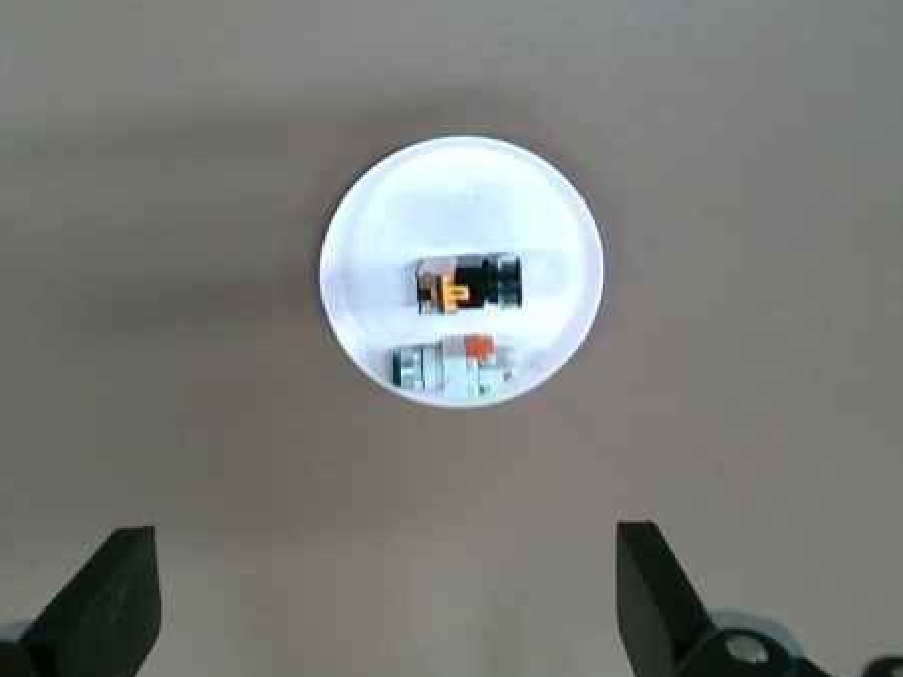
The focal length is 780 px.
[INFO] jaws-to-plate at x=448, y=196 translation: 2.1 cm right / 5.7 cm up / 35.7 cm forward.
